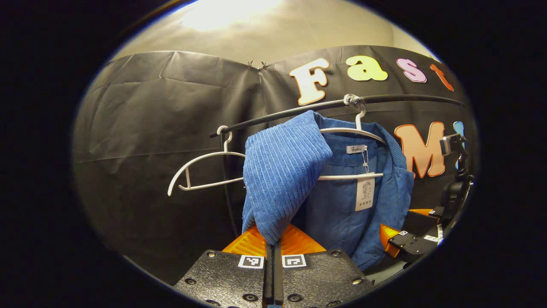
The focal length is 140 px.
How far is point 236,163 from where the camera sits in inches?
26.77

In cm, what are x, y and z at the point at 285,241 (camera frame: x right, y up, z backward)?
(1.0, -7.5, -8.6)

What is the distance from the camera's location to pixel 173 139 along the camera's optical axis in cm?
40.3

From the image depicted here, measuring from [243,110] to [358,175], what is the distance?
2.329ft

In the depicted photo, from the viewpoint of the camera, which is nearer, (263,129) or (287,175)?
(287,175)

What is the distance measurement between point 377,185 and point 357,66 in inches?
29.71

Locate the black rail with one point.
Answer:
[299, 112]

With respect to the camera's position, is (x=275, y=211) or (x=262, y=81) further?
(x=262, y=81)

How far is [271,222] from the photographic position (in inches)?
3.40

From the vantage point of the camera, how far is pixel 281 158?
10.6 centimetres

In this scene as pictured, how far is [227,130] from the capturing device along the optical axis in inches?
15.37

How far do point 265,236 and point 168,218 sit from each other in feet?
1.574

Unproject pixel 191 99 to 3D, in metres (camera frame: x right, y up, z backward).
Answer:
(-0.364, 0.287, -0.490)

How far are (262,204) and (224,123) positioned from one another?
609 millimetres

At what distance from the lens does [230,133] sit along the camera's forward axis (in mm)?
428

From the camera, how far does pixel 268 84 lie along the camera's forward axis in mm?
901

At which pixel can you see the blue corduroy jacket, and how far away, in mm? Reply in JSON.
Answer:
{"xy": [282, 175], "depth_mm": 97}

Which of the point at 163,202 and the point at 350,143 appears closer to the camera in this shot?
the point at 350,143

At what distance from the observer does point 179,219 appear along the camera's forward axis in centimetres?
36.5

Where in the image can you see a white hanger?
[357, 131]
